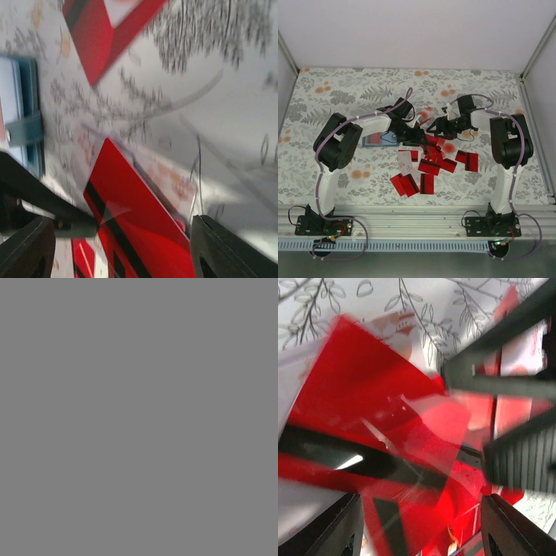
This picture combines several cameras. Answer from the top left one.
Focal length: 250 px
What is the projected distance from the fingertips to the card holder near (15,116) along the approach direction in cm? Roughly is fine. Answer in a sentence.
It's 13 centimeters.
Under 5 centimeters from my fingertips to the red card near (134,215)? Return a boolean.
true
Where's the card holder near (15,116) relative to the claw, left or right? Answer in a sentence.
I'm going with left.
